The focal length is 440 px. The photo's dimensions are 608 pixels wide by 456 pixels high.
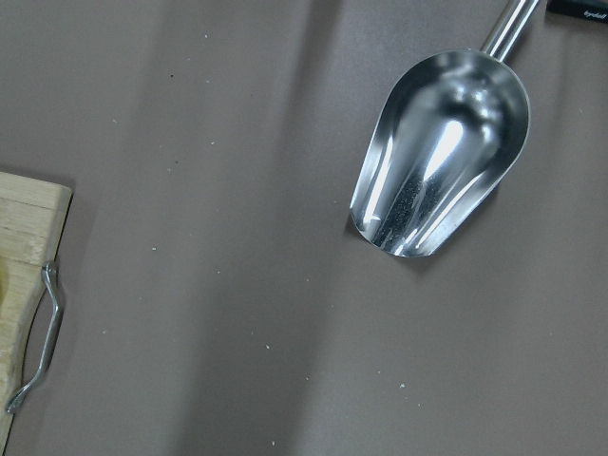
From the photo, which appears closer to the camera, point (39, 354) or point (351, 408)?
point (351, 408)

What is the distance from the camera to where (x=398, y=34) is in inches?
13.87

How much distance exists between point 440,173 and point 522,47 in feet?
0.424

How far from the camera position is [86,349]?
0.345 meters

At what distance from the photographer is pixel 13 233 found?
1.122ft

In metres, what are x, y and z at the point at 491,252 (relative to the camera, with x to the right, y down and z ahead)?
(0.139, 0.019, 0.327)

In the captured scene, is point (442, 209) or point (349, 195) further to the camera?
point (349, 195)

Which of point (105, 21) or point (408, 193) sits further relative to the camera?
point (105, 21)

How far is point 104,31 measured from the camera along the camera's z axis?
374 mm

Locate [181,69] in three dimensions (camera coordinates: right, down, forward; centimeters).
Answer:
(-10.2, -13.0, 36.5)

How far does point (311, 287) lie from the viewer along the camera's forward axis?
336 millimetres

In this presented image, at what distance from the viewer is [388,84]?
13.72 inches

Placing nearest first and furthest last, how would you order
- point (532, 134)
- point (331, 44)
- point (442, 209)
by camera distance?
point (442, 209) → point (532, 134) → point (331, 44)

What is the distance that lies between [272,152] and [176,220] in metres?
0.094

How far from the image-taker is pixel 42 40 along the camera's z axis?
0.378m

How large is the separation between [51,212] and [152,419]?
0.584 ft

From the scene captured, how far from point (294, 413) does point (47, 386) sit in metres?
0.197

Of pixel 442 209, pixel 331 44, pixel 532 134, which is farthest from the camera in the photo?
pixel 331 44

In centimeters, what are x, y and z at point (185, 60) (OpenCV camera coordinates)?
(-9.9, -13.8, 36.5)

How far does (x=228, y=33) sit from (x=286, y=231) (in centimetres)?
17.3

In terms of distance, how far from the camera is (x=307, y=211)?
343 mm

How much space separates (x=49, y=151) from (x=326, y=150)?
0.230 meters

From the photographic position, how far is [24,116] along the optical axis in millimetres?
371
